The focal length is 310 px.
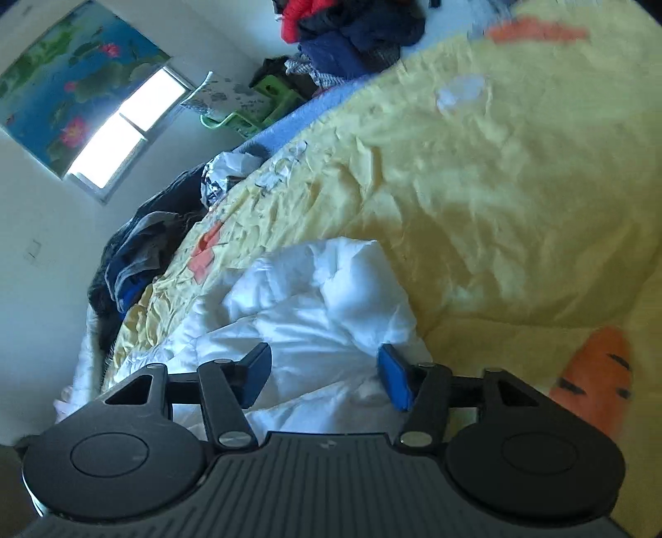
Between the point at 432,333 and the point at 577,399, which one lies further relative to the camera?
the point at 432,333

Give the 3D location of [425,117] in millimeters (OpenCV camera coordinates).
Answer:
(96, -157, 262)

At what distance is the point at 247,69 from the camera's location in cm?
209.3

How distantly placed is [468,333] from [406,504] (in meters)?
0.12

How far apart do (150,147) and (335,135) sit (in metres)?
2.01

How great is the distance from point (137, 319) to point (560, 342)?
0.71 metres

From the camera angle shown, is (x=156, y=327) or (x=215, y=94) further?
(x=215, y=94)

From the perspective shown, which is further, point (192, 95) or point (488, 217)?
point (192, 95)

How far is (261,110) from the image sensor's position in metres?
1.77

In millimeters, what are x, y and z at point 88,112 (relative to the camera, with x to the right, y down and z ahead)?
(-1659, -1149, 1414)

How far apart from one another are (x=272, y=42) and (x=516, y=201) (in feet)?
8.26

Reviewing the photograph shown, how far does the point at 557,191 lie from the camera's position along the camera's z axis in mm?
135

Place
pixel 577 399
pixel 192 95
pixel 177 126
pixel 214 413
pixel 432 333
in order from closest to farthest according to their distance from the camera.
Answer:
pixel 214 413 < pixel 577 399 < pixel 432 333 < pixel 192 95 < pixel 177 126

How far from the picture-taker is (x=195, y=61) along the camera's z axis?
1828mm

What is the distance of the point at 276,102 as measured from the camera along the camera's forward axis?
1.86m

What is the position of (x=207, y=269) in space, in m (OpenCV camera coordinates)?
(-0.183, -0.014, 0.445)

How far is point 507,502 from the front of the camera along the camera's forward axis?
3.5cm

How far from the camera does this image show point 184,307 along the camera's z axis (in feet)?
1.39

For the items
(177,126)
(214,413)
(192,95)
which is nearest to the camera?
(214,413)

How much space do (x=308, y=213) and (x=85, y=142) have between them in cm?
215.9

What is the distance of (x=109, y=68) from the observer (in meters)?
1.42

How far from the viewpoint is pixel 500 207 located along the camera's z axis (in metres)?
0.16

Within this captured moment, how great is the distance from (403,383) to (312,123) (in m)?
0.48
